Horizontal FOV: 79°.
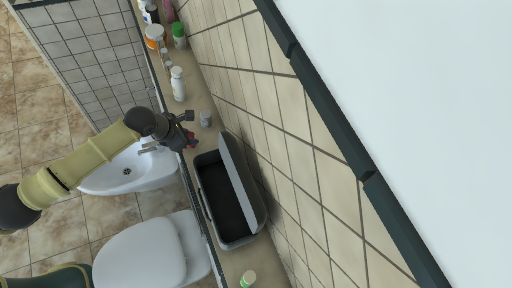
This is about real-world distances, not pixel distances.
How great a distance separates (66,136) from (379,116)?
2.47 m

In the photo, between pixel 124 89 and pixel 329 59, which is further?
pixel 124 89

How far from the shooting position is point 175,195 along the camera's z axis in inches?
84.42

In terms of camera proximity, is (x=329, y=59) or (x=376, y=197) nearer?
(x=376, y=197)

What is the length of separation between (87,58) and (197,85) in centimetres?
96.8

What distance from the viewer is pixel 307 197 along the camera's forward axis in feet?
1.78

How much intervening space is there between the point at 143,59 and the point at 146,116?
1.30 meters

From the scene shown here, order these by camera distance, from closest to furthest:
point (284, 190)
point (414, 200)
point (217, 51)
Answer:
point (414, 200) → point (284, 190) → point (217, 51)

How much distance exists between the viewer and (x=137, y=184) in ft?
5.72

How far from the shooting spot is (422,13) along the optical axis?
230 millimetres

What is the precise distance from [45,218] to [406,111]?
7.594 ft

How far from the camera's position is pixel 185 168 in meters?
0.97

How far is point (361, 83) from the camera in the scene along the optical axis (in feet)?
1.05

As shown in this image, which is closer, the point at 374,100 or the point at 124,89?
the point at 374,100

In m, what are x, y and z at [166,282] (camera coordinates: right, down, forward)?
(-0.425, 0.658, 1.488)

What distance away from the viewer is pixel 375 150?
33.0cm

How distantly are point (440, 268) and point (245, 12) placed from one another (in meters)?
0.48

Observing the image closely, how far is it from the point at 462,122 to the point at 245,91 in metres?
0.52

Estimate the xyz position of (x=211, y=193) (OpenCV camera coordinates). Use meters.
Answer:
(-0.132, 0.147, 0.931)

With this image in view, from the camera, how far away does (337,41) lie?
33.5 cm

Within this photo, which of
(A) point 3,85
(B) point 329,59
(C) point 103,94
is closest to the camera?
(B) point 329,59

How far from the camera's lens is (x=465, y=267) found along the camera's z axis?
0.26 m

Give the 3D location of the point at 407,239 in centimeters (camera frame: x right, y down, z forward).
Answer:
(14.9, 9.4, 30.8)
